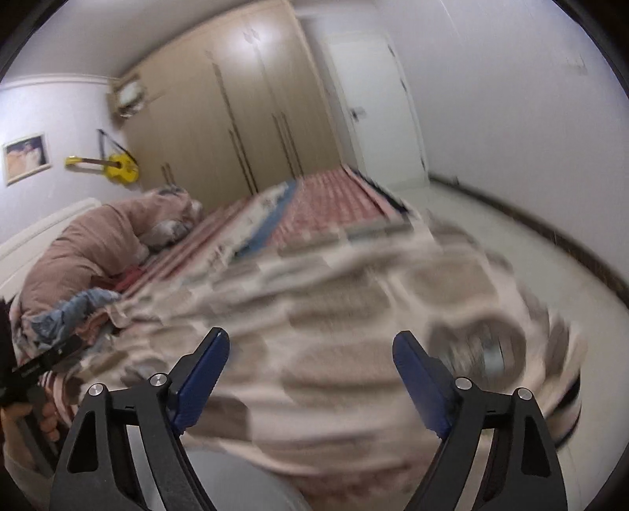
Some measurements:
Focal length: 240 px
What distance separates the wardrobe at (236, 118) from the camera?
around 6.1 feet
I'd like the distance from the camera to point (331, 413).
around 0.6 feet
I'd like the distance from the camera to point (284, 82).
around 5.6 feet
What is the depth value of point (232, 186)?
around 7.1 feet
